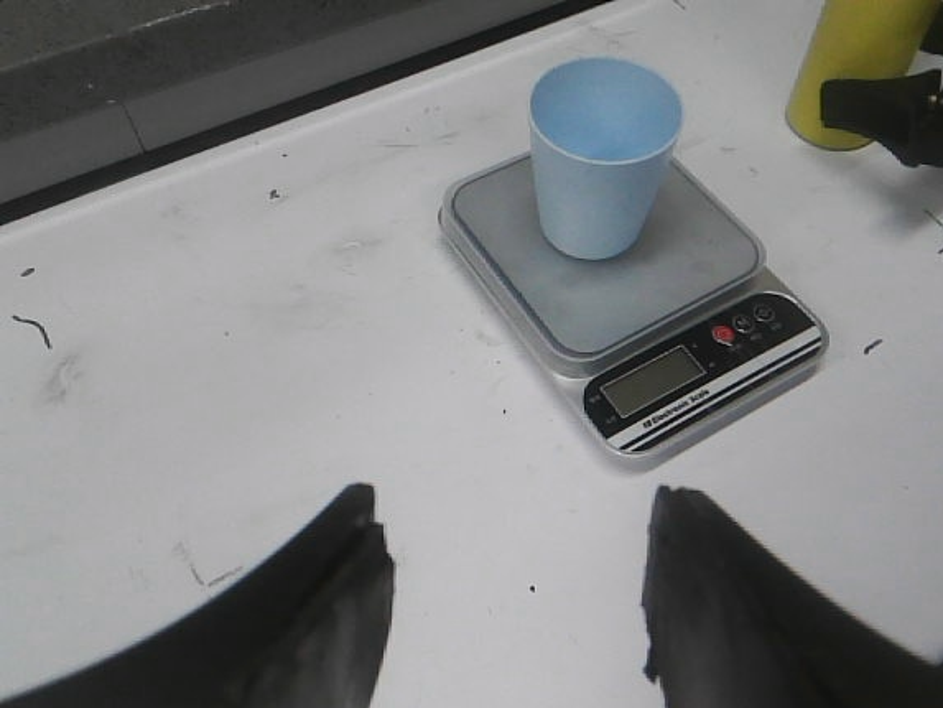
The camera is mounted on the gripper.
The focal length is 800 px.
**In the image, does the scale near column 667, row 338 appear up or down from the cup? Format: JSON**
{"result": "down"}

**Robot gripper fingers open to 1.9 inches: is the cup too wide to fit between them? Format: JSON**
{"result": true}

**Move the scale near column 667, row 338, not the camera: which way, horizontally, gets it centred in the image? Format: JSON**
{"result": "left"}

